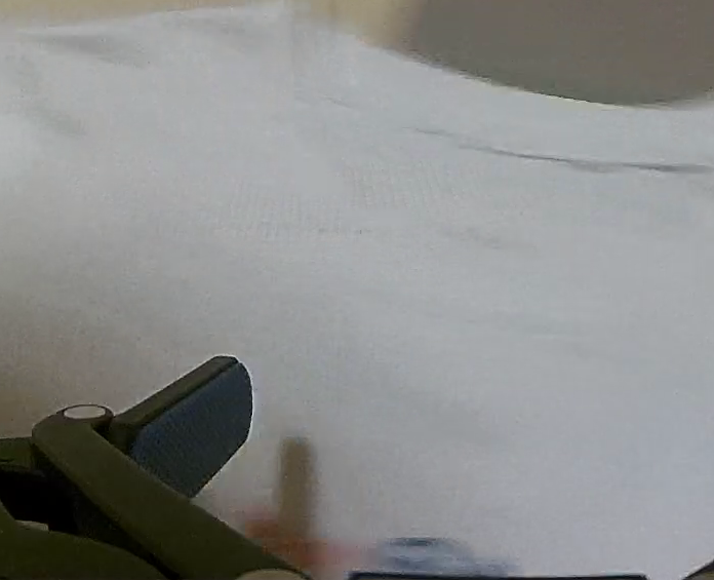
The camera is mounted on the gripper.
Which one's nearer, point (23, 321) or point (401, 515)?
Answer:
point (401, 515)
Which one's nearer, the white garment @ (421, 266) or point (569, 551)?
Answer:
point (569, 551)
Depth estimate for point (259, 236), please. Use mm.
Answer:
204 mm
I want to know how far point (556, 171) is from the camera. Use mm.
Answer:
199 mm
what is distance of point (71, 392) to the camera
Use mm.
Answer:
194 mm
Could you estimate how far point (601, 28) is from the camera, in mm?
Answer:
220 mm
